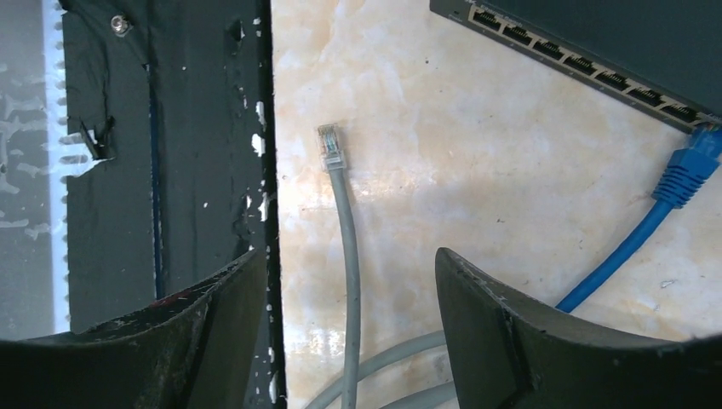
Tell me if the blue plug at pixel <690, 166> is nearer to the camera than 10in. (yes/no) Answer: Yes
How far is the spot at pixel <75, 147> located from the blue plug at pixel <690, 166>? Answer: 11.6in
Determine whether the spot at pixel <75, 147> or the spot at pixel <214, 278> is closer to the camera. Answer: The spot at pixel <214, 278>
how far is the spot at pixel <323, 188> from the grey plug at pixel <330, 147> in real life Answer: 0.8in
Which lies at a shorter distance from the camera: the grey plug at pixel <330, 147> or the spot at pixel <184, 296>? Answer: The spot at pixel <184, 296>
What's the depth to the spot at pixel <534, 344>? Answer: 2.6in
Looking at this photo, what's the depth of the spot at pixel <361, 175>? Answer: 7.1in
